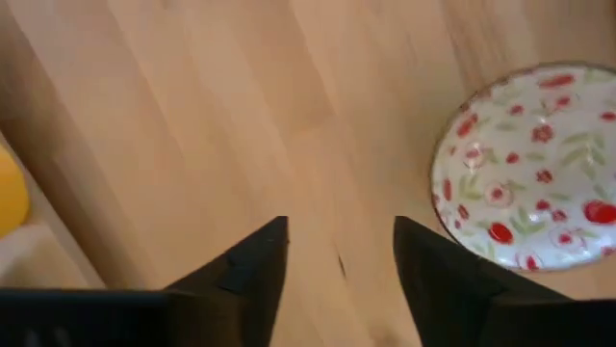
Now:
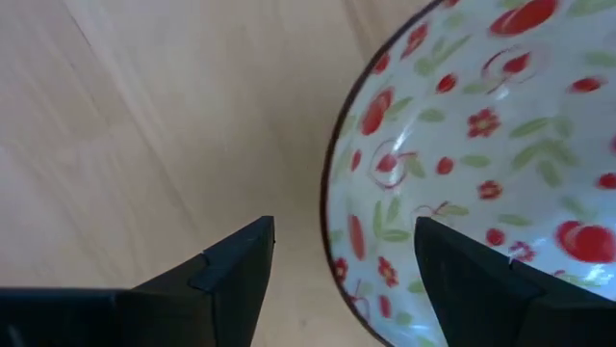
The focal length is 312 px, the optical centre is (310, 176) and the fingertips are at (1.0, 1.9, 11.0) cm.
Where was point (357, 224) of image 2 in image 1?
[449, 184]
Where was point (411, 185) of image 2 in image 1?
[488, 168]
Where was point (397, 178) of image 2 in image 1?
[479, 163]
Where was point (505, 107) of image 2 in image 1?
[558, 125]
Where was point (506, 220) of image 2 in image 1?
[552, 196]
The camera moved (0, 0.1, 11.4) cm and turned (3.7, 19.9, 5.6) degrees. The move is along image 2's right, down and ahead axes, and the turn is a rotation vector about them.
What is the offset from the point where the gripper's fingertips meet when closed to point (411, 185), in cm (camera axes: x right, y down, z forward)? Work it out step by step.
Match in image 1: (488, 168)
Lens distortion: too large to triangulate
Estimated depth ≈ 13.3 cm
Right of the camera = (x - centre x) · depth / focal length = (411 - 310) · 13.3 / 312 = 4.3 cm
Down from the camera = (y - centre y) · depth / focal length = (185 - 176) · 13.3 / 312 = 0.4 cm
Offset = (right, down, depth) - fingertips = (4.3, 0.4, 13.3) - (1.0, 1.9, 11.0) = (3.3, -1.5, 2.3) cm
Is that point where the fingertips would close? no
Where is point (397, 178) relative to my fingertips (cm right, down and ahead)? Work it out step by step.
Match in image 1: (479, 163)
Lens distortion: small
Without the rotation = (479, 163) rotated by (-3.7, -19.9, -5.6) degrees = (356, 174)
Parallax in x = 356 - 397 = -41 px
Pixels from centre = 356 - 310 = 46 px
Depth = (focal length · move right - pixels from centre · move ahead) / parallax = (312 · 0 - 46 · 11.4) / (-41) = (0 - 524.4) / (-41) = -524.4 / (-41) = 12.8 cm
Right of the camera = (x - centre x) · depth / focal length = (397 - 310) · 12.8 / 312 = 3.6 cm
Down from the camera = (y - centre y) · depth / focal length = (178 - 176) · 12.8 / 312 = 0.1 cm
Offset = (right, down, depth) - fingertips = (3.6, 0.1, 12.8) - (1.0, 1.9, 11.0) = (2.6, -1.8, 1.8) cm
Is that point where the fingertips would close? no
